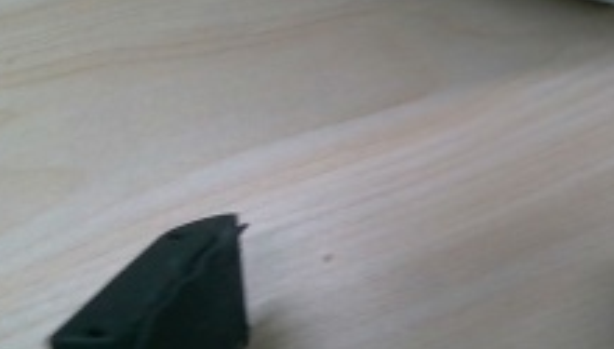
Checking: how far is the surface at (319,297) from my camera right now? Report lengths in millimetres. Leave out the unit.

108

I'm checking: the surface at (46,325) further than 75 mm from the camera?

yes

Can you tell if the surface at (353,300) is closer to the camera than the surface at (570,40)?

yes

